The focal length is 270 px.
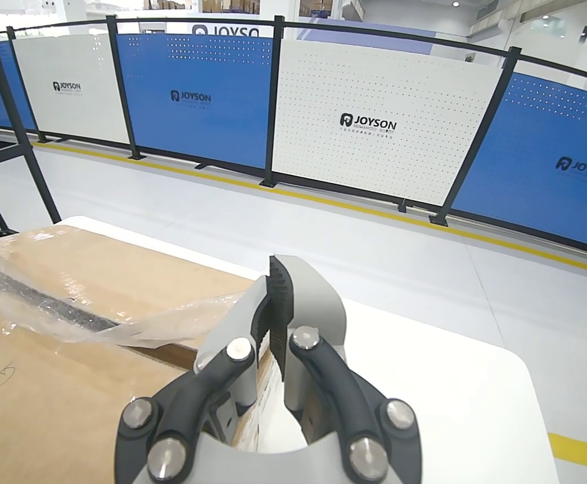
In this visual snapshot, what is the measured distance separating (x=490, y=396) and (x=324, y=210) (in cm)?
181.8

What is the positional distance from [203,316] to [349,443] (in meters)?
0.195

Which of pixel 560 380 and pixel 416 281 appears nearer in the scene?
pixel 560 380

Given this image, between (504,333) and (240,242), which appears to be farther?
(240,242)

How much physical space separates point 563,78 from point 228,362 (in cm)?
256.6

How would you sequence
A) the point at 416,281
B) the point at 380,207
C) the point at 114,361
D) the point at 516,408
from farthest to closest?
1. the point at 380,207
2. the point at 416,281
3. the point at 516,408
4. the point at 114,361

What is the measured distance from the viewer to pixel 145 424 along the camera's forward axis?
2.52 inches

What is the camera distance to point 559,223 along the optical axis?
2004mm

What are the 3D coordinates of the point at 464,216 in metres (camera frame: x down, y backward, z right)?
(-0.180, -2.211, 1.345)

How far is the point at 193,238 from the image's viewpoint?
1.648 meters

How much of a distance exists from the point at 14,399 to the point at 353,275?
1.466m

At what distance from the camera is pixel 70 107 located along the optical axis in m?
2.690

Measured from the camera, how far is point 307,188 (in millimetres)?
2472

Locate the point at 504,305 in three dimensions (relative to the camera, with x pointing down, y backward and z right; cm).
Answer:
(34.7, -143.7, 111.5)

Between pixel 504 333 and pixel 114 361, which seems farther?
pixel 504 333

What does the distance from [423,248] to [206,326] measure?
1852mm

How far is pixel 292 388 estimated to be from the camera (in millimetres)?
86

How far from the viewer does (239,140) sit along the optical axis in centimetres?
241.9

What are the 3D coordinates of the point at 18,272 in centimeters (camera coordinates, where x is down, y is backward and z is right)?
(3.0, -24.4, -26.8)

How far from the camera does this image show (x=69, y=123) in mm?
2788

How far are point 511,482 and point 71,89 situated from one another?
12.431 ft

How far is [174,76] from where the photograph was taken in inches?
89.55

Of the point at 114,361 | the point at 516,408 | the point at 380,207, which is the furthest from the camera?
the point at 380,207
